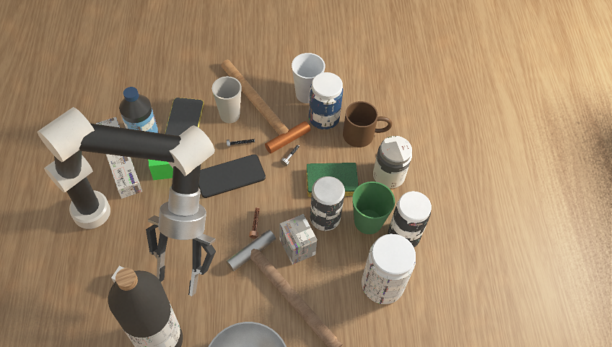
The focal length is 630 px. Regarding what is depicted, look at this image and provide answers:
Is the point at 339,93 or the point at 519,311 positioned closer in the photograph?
the point at 519,311

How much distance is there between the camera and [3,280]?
1270mm

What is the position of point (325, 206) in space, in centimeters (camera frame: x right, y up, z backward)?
(3.8, -6.5, -125.4)

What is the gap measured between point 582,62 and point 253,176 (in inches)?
35.42

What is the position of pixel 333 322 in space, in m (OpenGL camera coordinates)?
(0.053, -0.292, -1.245)

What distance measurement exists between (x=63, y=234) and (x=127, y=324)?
40.3cm

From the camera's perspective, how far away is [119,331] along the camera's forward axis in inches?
48.15

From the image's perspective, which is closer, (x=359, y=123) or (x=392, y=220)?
(x=392, y=220)

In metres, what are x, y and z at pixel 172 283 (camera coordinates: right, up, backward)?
(-0.269, -0.220, -1.278)

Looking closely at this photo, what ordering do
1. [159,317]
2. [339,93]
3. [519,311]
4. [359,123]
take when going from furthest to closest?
1. [359,123]
2. [339,93]
3. [519,311]
4. [159,317]

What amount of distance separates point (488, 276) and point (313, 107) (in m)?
0.523

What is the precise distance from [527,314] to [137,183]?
2.778ft

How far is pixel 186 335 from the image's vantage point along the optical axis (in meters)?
1.223

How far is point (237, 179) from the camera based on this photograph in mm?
1400

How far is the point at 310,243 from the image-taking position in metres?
1.260

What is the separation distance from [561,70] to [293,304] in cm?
92.2

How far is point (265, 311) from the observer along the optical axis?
1253mm

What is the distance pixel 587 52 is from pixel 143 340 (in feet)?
4.257

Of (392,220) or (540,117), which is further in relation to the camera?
(540,117)

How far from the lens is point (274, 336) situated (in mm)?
1188

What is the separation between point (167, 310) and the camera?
3.467 feet

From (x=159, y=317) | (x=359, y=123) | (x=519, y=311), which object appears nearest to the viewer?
(x=159, y=317)

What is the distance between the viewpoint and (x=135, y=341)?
1091 millimetres
